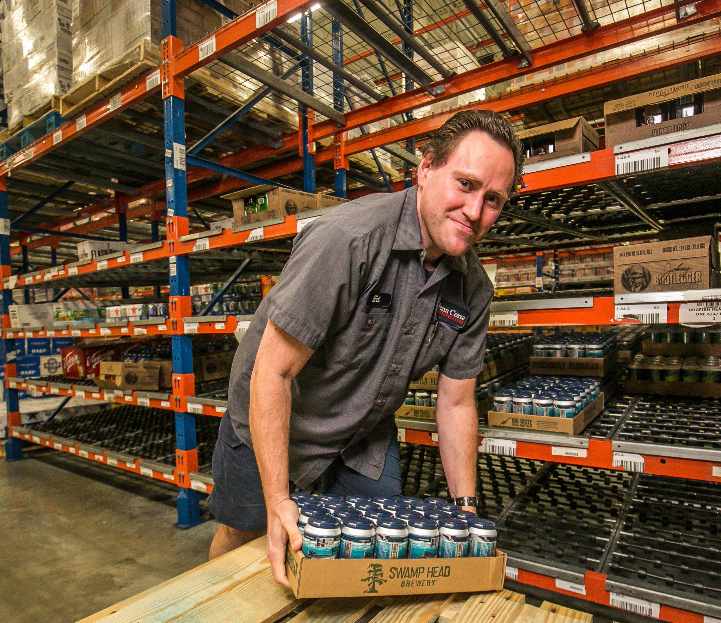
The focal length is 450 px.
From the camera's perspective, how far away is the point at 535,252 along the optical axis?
19.0 ft

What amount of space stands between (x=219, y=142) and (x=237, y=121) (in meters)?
0.52

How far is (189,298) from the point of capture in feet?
10.4

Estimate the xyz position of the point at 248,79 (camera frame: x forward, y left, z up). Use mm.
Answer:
(3299, 824, 1712)

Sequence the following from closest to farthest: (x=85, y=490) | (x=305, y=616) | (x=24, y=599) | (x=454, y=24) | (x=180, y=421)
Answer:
(x=305, y=616) < (x=24, y=599) < (x=180, y=421) < (x=85, y=490) < (x=454, y=24)

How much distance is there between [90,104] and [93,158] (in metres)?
1.06

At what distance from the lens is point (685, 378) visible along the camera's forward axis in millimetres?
2506

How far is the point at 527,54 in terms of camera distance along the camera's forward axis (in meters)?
2.47

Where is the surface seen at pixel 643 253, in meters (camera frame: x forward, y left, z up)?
(1.82, -1.15, 0.24)

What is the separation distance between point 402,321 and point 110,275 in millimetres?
4331

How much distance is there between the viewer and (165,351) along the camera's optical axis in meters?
4.00

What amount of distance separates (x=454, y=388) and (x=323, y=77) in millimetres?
3475

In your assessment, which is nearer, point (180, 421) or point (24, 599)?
point (24, 599)

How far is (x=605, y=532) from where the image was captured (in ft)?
7.23

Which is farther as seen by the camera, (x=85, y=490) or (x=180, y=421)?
(x=85, y=490)

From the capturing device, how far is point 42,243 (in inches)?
289

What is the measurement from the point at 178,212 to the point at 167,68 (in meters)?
0.91

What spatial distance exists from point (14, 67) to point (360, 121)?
11.1 ft

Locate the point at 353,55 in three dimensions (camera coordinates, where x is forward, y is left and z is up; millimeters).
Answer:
(5680, 91, 3263)

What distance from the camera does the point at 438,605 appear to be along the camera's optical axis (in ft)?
3.47

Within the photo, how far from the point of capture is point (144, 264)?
152 inches

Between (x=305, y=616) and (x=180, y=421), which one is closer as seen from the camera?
(x=305, y=616)

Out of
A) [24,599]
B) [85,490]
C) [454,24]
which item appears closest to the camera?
[24,599]
